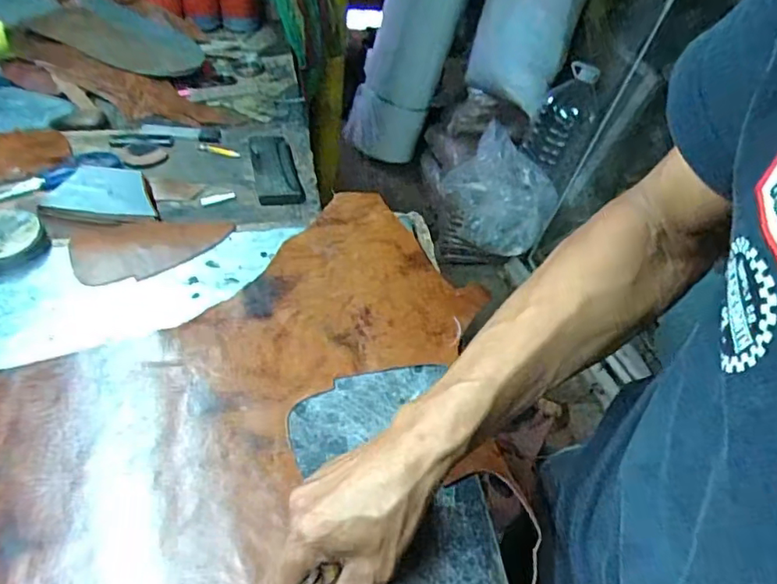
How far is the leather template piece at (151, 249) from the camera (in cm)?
60.5
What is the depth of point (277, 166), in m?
0.744
